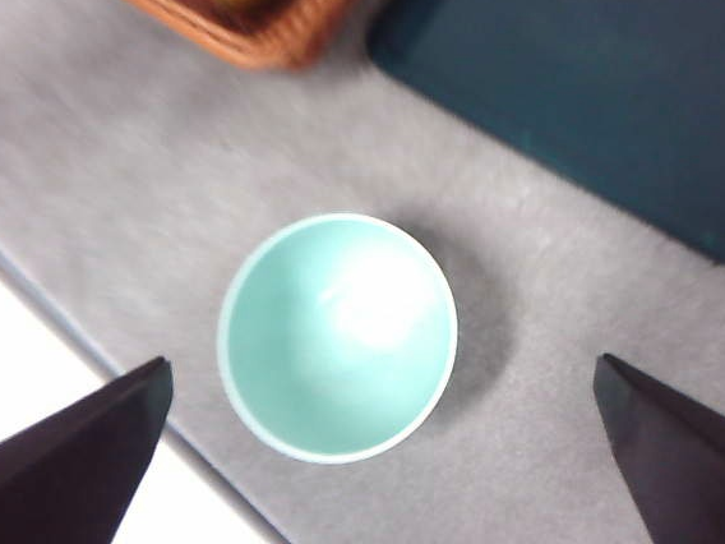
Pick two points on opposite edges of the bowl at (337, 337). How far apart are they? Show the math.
True span: about 11.9 cm
Opposite edges: (336, 213), (336, 464)
Span in pixels = 464 - 213 = 251 px
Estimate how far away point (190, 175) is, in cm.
38.6
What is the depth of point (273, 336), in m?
0.317
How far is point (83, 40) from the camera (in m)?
0.438
